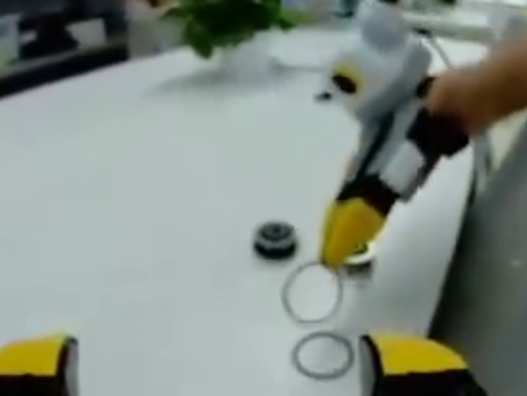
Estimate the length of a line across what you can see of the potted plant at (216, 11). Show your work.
Actual size ~ 29.1 cm
Opposite edges: (177, 2), (289, 28)
Apparent size = sqrt((289 - 177)**2 + (28 - 2)**2) = 115 px
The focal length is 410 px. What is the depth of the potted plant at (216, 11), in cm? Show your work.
Depth = focal length * actual size / apparent size = 410 * 29.1 / 115 = 103.7 cm
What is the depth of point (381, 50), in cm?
27.6
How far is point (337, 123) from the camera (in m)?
0.704
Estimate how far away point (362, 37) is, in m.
0.284
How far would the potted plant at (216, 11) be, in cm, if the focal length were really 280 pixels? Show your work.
Depth = focal length * actual size / apparent size = 280 * 29.1 / 115 = 70.9 cm
